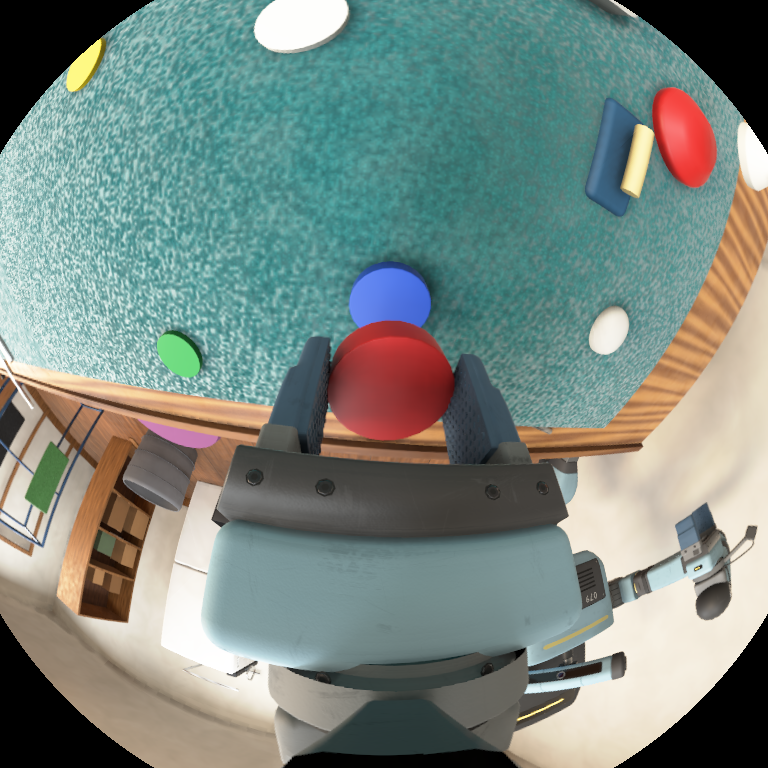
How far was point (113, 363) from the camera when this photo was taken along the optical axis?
0.237 metres

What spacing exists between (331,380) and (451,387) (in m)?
0.055

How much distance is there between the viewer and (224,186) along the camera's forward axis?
0.131 m

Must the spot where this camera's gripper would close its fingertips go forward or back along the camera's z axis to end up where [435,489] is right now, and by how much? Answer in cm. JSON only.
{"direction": "back", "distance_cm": 6.8}

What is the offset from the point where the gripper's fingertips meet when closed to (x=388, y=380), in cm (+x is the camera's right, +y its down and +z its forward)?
(-0.2, 0.3, -1.2)

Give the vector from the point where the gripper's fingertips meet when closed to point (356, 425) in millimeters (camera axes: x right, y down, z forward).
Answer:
(-17, 25, 2)

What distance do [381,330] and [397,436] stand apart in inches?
2.26

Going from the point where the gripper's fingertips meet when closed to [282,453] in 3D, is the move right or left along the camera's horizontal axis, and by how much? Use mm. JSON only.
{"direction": "left", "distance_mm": 30}

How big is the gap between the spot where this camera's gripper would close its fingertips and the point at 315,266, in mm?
111

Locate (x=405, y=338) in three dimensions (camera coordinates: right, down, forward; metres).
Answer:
(0.009, -0.018, 0.108)

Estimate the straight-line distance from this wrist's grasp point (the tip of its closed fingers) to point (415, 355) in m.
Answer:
0.022

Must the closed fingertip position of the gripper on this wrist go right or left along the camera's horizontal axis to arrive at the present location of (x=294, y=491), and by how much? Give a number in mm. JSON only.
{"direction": "left", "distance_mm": 25}

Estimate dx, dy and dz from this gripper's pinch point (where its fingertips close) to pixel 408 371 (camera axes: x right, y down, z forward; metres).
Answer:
(0.007, -0.001, -0.014)

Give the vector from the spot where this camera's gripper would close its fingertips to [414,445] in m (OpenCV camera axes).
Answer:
(0.038, 0.088, 0.228)

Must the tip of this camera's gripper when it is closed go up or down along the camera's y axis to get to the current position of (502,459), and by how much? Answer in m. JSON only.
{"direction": "down", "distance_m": 0.029}

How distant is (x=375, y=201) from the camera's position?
14.9 centimetres

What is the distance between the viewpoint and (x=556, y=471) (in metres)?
0.841

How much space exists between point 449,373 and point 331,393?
0.178ft

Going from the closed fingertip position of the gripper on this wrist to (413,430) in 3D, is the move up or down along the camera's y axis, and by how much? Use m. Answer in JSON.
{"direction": "down", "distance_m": 0.028}

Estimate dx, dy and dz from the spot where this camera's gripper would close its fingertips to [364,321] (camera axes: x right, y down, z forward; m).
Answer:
(-0.018, -0.043, 0.068)
